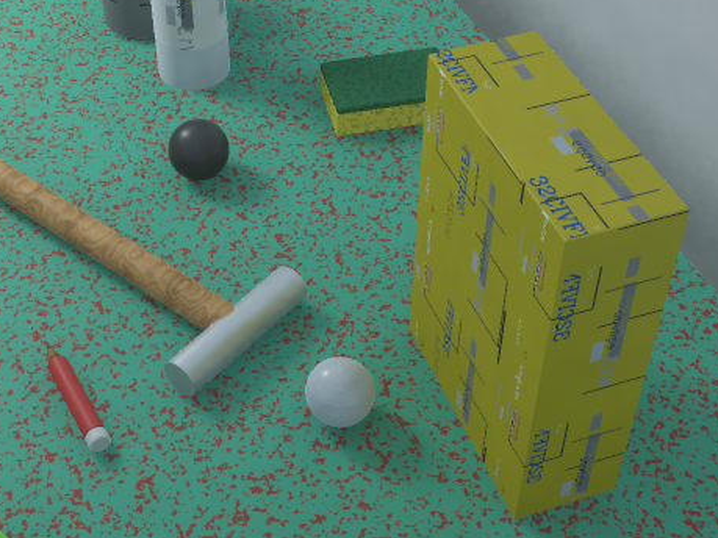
What's the camera's distance to the sponge seen at (376,91)? Report lengths in centimeters.

Approximately 97.9 cm

Give me the range from the camera to the marker seen at (77,401). Report lengths in centimeters.

Approximately 77.5 cm

How far into the scene is pixel (562,85), counting from the camera? Report lengths in centimeters.

Approximately 66.6 cm

What's the camera's distance to the ball seen at (199,149)? Report lengths in centimeters.

Approximately 91.1 cm

Pixel (205,61) nearer to the lens than pixel (548,452)?

No

So how far away from us is pixel (166,63) in this picture? Report lengths in centimeters.

Approximately 101.2 cm

